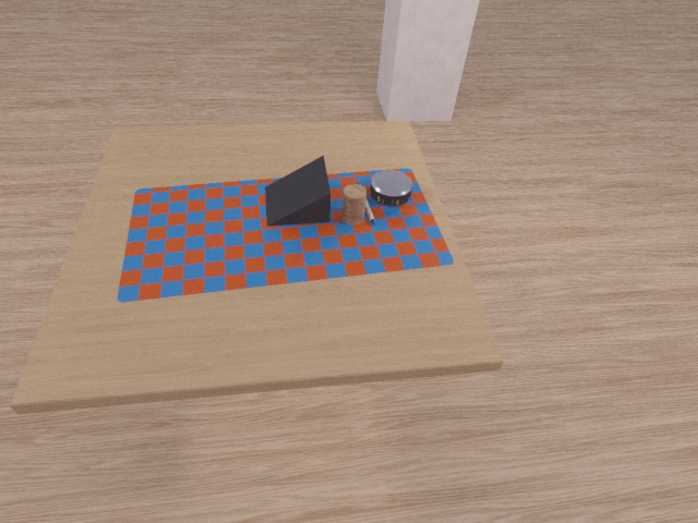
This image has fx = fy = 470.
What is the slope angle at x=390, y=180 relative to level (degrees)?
0

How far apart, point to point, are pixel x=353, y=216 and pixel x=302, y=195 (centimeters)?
11

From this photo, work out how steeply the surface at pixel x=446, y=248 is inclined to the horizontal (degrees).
1

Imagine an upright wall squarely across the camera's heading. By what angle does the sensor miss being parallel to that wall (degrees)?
48

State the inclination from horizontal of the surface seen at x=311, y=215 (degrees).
90

